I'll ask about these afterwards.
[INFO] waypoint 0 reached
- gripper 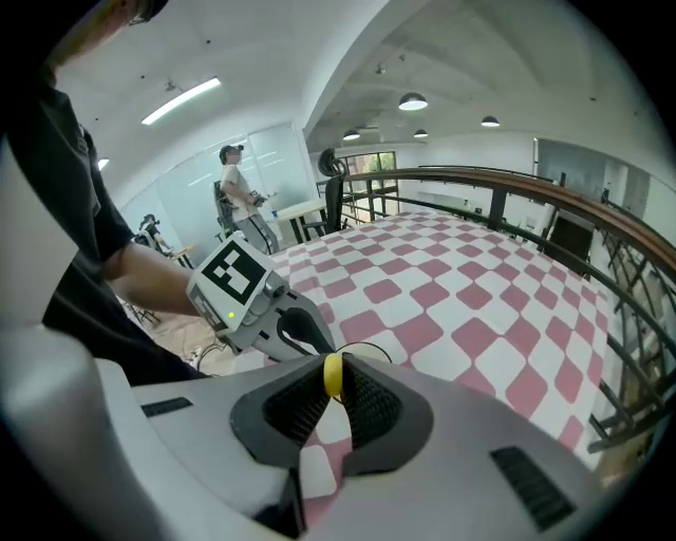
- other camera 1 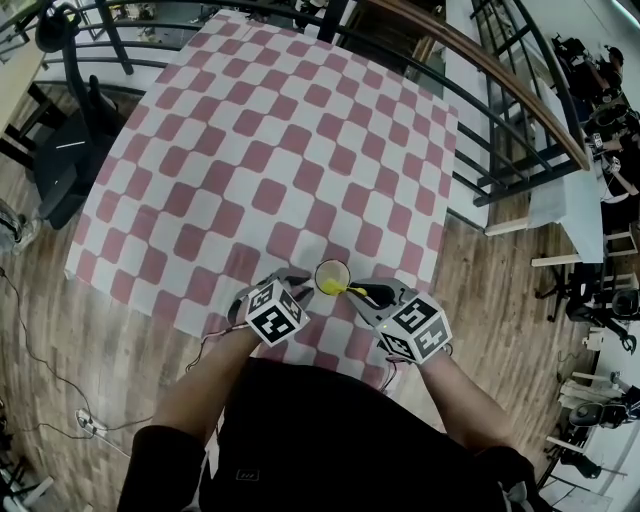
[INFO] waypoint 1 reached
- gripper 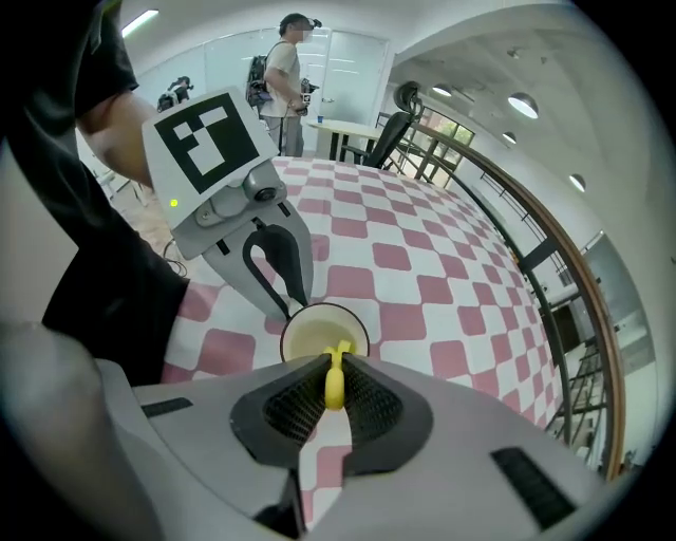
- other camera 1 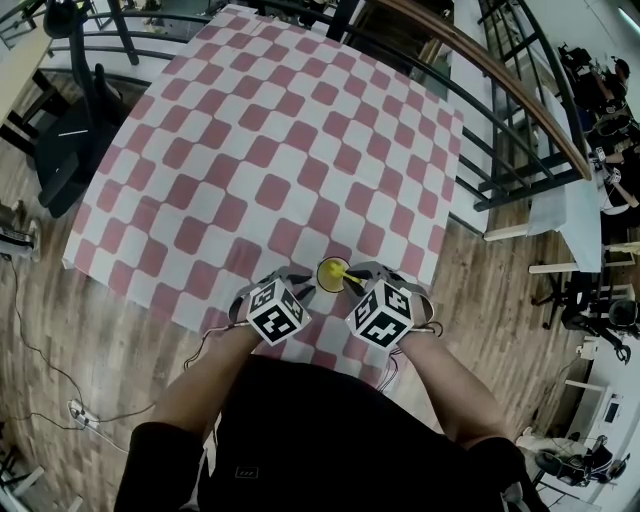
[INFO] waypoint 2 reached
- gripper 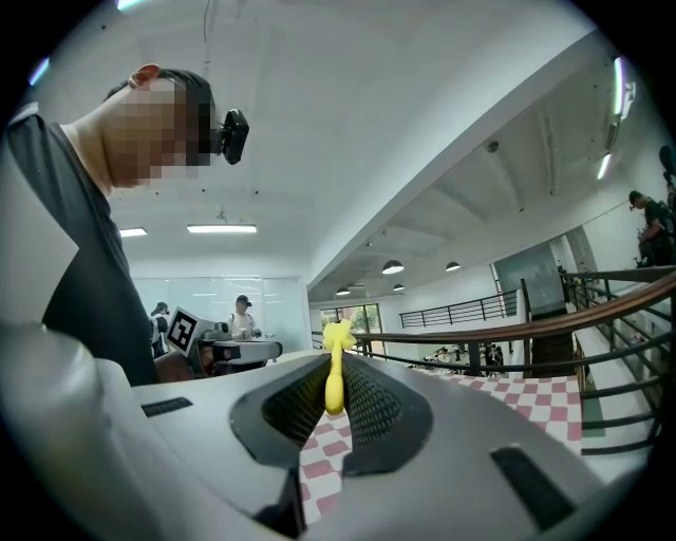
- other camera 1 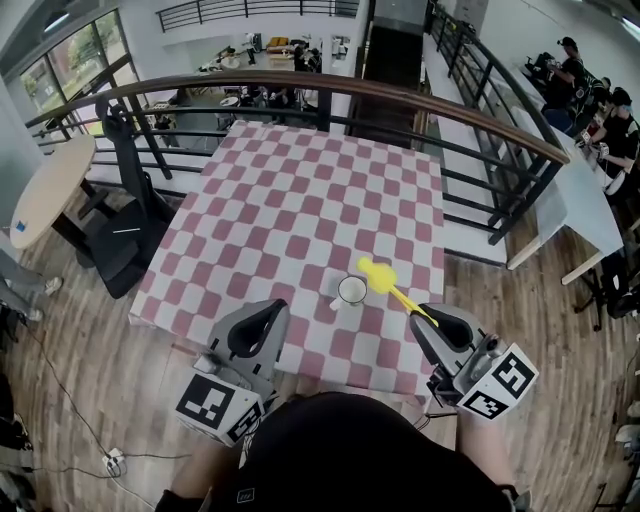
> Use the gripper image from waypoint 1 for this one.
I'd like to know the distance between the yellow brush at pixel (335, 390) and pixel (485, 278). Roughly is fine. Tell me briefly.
~482mm
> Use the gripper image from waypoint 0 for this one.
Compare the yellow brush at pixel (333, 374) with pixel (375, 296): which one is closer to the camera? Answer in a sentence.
The yellow brush at pixel (333, 374) is closer.
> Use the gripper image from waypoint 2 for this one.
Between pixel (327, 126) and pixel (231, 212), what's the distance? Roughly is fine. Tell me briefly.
Roughly 2411mm.
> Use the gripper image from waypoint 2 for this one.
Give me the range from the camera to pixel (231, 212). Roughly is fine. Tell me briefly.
About 2753mm from the camera.
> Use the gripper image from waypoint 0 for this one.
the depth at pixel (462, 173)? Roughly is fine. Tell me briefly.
Somewhere near 596mm.
